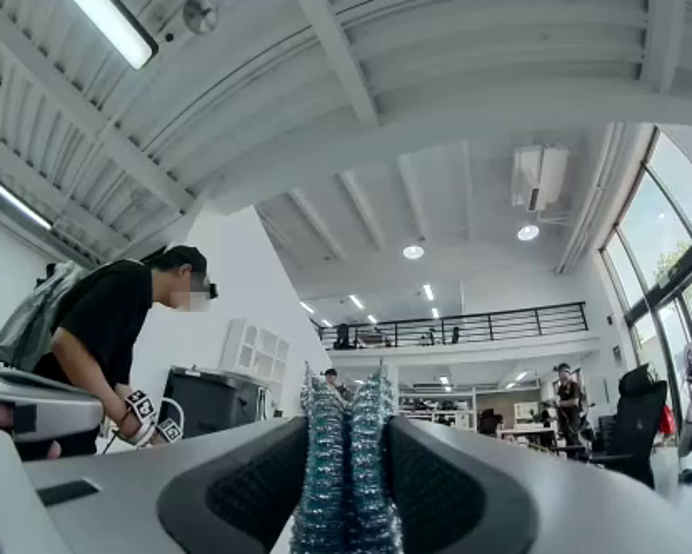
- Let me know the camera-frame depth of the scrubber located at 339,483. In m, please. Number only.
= 0.07
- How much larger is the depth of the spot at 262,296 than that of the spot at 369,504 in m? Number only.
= 3.37
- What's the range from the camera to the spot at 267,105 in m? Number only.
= 1.46
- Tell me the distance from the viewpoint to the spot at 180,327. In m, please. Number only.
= 1.57
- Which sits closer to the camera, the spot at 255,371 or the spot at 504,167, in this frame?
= spot at 255,371
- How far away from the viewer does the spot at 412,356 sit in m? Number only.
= 5.60
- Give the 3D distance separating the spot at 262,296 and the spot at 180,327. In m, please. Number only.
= 1.87
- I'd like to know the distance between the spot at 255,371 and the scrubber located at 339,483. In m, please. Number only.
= 3.21
